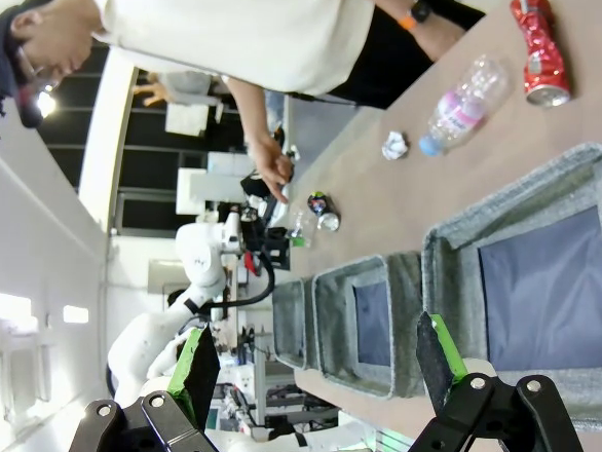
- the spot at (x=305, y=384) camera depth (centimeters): 103.8
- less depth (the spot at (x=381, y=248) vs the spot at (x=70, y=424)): spot at (x=381, y=248)
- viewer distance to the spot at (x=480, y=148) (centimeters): 45.4
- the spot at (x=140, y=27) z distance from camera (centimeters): 56.2
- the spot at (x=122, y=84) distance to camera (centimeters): 506.0
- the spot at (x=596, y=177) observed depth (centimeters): 23.7
